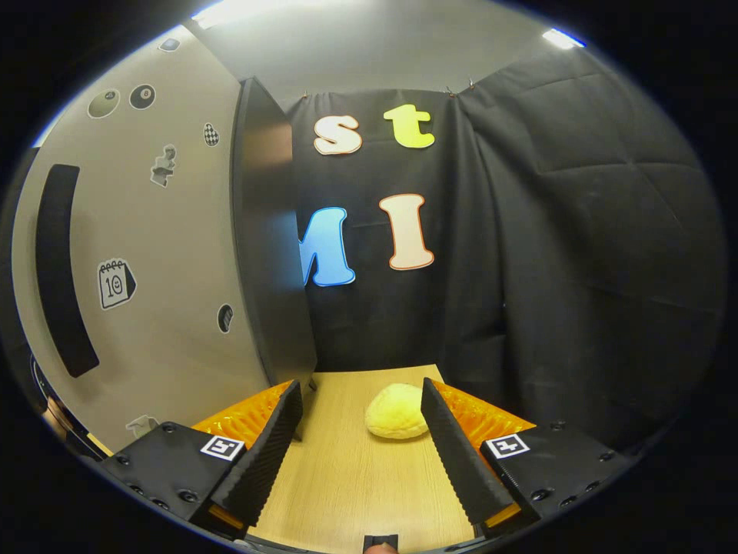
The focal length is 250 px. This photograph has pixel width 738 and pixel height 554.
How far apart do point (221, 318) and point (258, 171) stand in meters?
0.31

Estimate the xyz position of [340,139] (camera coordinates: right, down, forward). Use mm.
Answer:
(-108, -616, 829)

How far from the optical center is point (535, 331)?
2.022 ft

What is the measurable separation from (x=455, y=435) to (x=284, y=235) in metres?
0.56

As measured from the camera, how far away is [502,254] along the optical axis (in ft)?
2.38

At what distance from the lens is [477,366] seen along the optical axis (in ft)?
2.87

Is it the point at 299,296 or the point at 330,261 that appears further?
the point at 330,261

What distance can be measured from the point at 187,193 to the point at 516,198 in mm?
816

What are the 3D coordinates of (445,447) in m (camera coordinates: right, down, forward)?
(0.036, 0.088, 0.083)

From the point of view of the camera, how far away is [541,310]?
60.0cm

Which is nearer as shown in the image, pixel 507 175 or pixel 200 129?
pixel 200 129

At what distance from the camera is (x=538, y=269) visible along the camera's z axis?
1.984 feet

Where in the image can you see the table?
(344, 477)

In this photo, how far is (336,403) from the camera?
0.62 m

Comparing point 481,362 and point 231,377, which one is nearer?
point 231,377

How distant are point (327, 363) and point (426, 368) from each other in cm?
39.4

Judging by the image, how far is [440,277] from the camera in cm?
88.4

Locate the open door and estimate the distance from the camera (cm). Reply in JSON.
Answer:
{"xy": [174, 254], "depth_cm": 20.6}

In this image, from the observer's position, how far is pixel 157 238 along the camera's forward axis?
17.7cm
